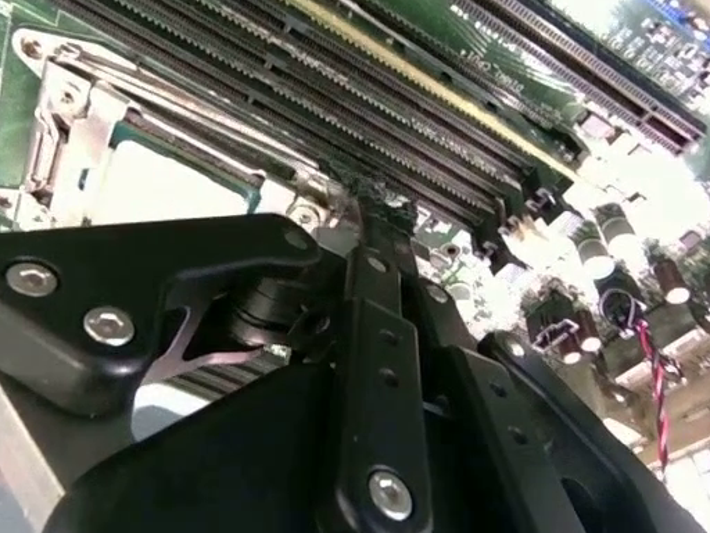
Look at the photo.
Q: How far from the camera would you say pixel (58, 292) is?
A) 11 centimeters
B) 7 centimeters
A: B
Q: How far does the cpu cover at (94, 115) lie from the point of view of this shot?
A) 14 centimeters
B) 8 centimeters
C) 5 centimeters
A: A
Q: Estimate the real-world distance between pixel (39, 426) and the cpu cover at (94, 115).
A) 18 centimeters
B) 3 centimeters
C) 10 centimeters
D) 5 centimeters
A: C
Q: Distance of pixel (113, 318) from the lens?
A) 7 centimeters
B) 4 centimeters
A: A
Q: How far is pixel (39, 426) from me, looking through this camera?
A) 7 centimeters
B) 16 centimeters
C) 10 centimeters
A: A
